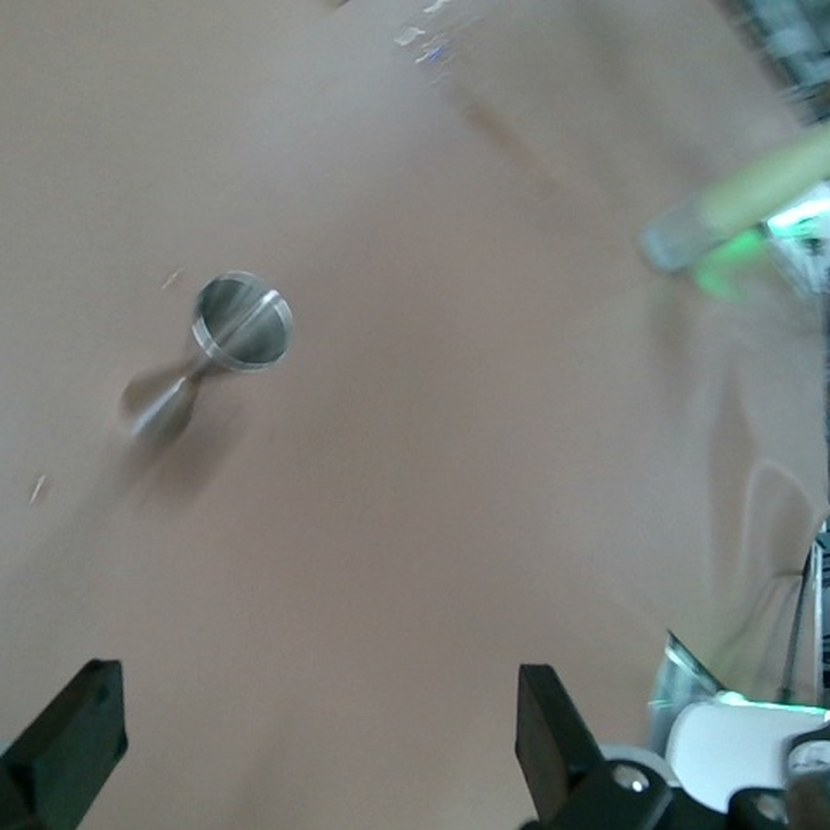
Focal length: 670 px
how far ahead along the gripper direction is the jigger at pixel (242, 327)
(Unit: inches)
The jigger at pixel (242, 327): 6.3in.
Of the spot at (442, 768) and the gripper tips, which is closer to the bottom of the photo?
The spot at (442, 768) is nearer the bottom of the photo than the gripper tips.
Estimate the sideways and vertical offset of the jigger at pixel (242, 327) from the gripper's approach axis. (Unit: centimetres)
The gripper should go 4.8cm to the left and 9.3cm up.
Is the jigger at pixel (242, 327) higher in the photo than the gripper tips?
Yes.
